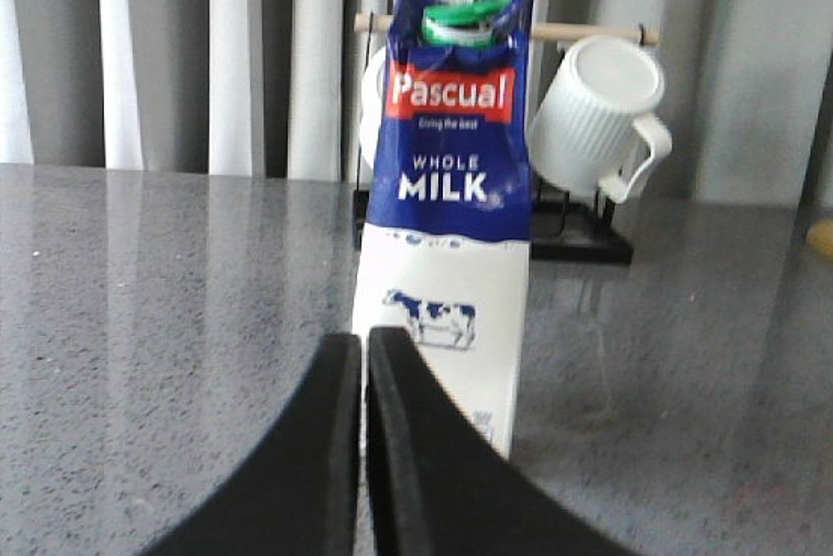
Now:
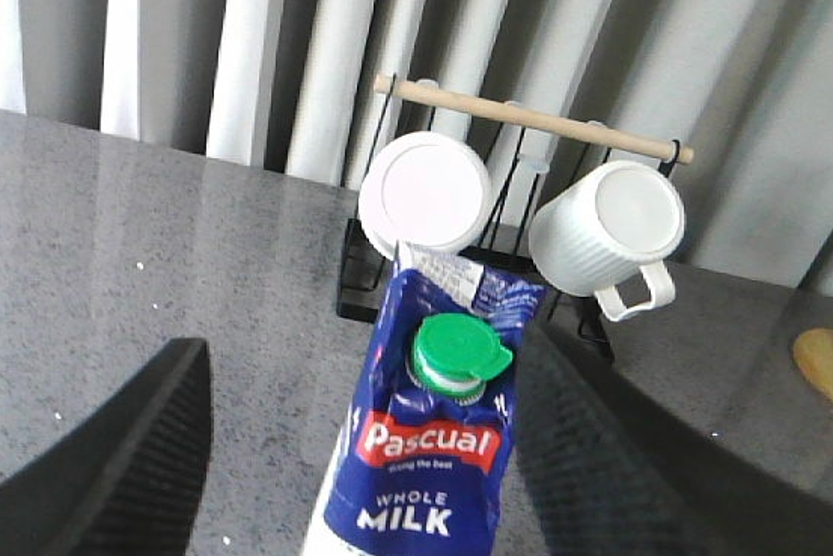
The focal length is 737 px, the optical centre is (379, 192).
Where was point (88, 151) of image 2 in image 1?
[96, 178]
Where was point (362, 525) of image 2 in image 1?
[403, 195]
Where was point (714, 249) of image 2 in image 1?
[709, 180]
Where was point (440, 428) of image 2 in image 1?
[459, 82]
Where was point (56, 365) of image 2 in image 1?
[88, 294]
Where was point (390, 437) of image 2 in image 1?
[414, 84]
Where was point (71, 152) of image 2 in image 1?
[80, 180]
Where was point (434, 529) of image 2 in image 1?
[472, 196]
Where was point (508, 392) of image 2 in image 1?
[514, 34]
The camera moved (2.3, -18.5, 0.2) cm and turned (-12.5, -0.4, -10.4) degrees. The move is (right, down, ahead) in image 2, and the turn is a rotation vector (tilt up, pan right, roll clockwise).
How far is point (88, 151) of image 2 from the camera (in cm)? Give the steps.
In image 1: (96, 178)
Lens distortion: small
Without the rotation = (96, 178) rotated by (12.5, 0.4, 10.4) degrees = (114, -38)
Shift in y = -38 − 151 = -189 px
Pixels from centre = -38 − 192 = -230 px
Depth = (focal length × move down − pixels from centre × move ahead) / shift = (737 × (-18.5) − (-230) × 0.2) / (-189) = (-13634.5 − (-46)) / (-189) = -13588.5 / (-189) = 71.9 cm
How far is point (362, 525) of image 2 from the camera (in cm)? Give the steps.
In image 1: (403, 195)
Lens distortion: small
Without the rotation = (403, 195) rotated by (12.5, 0.4, 10.4) degrees = (423, 38)
Shift in y = 38 − 525 = -487 px
Pixels from centre = 38 − 192 = -154 px
Depth = (focal length × move down − pixels from centre × move ahead) / shift = (737 × (-18.5) − (-154) × 0.2) / (-487) = (-13634.5 − (-30.8)) / (-487) = -13603.7 / (-487) = 27.9 cm
